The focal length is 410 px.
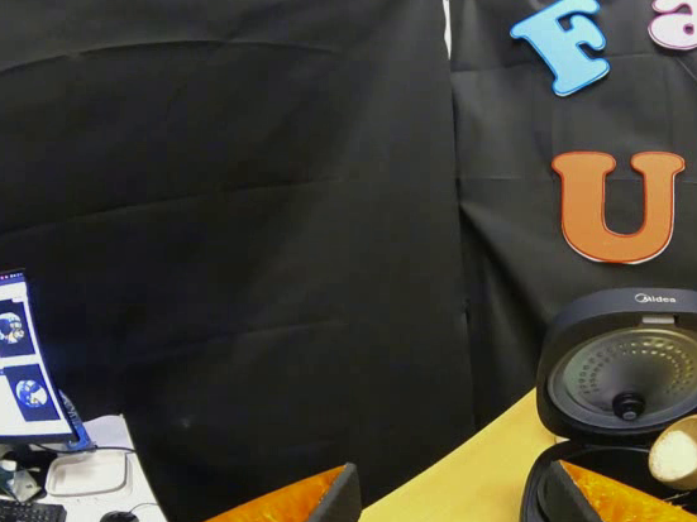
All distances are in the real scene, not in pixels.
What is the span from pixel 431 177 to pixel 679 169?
1.946ft

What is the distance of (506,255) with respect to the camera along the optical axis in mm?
944

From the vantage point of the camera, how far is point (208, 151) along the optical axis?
2.487 feet

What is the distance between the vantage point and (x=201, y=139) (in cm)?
74.9

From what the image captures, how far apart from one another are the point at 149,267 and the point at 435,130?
756 mm

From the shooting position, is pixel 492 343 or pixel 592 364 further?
pixel 492 343

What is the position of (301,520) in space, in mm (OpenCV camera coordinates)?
(-21, 86, 98)

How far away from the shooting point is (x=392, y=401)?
973 millimetres

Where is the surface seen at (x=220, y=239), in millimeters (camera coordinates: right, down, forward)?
(-263, -52, 795)

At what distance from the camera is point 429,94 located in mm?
956

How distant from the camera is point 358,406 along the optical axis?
3.085 feet

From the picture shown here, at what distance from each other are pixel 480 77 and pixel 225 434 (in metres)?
1.175

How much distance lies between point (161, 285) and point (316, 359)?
39.3 cm

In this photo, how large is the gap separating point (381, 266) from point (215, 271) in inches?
14.96

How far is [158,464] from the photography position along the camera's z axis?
0.745 metres

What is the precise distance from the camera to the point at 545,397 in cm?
37.5

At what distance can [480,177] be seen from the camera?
38.34 inches

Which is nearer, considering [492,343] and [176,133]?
[176,133]

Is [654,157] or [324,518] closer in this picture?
[324,518]

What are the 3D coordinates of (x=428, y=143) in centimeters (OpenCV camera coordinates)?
(18.5, -33.8, 96.6)

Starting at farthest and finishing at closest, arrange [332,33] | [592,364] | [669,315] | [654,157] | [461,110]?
[461,110], [332,33], [654,157], [592,364], [669,315]

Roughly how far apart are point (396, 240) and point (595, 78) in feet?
2.173

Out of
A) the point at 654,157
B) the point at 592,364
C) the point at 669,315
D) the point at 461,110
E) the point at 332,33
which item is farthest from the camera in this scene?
the point at 461,110
